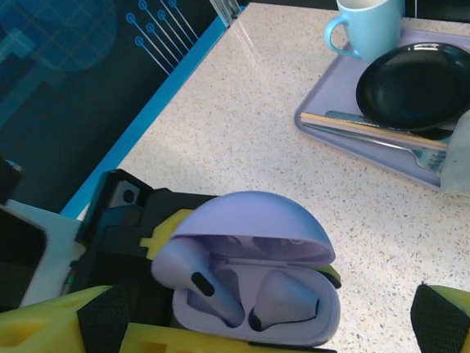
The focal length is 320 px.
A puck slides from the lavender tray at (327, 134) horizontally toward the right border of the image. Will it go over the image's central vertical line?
No.
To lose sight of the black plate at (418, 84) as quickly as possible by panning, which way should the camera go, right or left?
Left.
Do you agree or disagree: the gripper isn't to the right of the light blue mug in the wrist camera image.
Agree.
